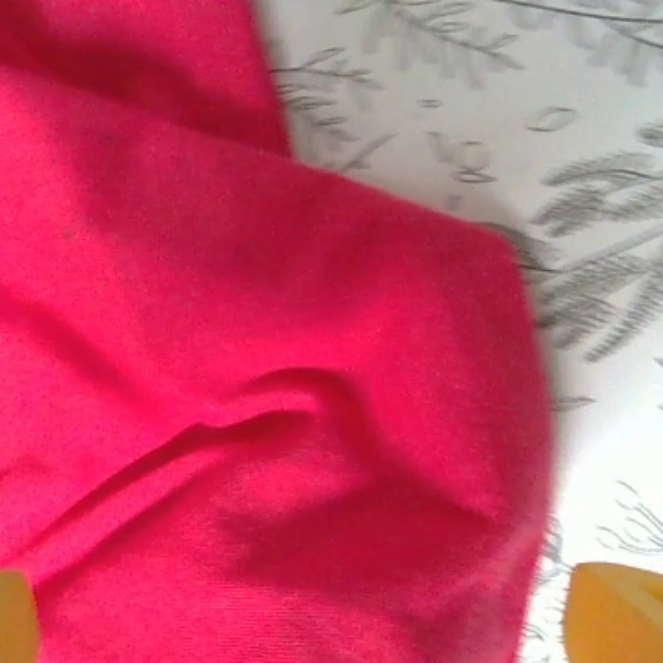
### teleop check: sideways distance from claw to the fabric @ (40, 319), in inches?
left by 2.5in

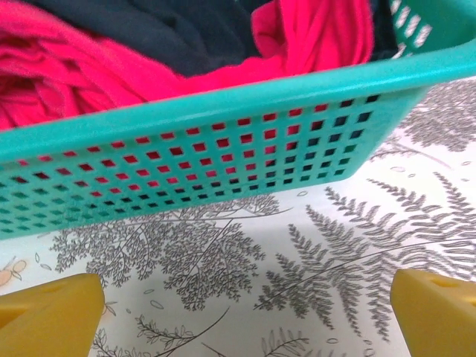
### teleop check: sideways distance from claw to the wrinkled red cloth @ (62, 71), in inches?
left by 3.8in

